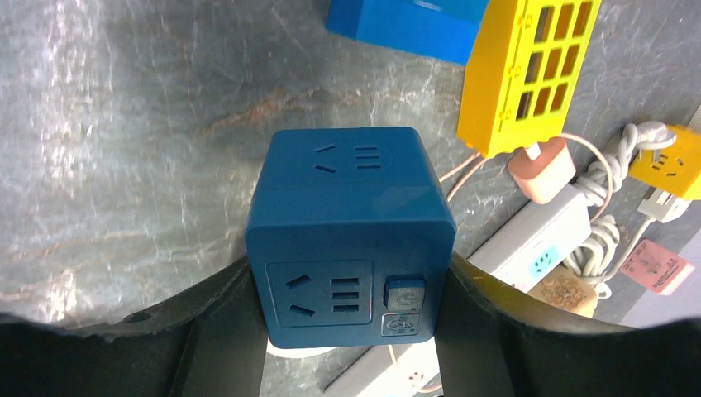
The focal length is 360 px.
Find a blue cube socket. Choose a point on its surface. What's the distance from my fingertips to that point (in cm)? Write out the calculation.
Where the fingertips would meet: at (351, 244), depth ≈ 14.9 cm
Blue cube socket: at (351, 225), depth ≈ 9.8 cm
Forward = object depth − fingertip depth = 9.8 − 14.9 = -5.1 cm
Right of the fingertips ≈ 0.1 cm
Down from the fingertips ≈ -1.2 cm
Distance = √(forward² + right² + down²) = √((-5.1)² + 0.1² + (-1.2)²) = 5.2 cm
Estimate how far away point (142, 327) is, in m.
0.062
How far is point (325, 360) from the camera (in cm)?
31.2
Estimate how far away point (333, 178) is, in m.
0.114
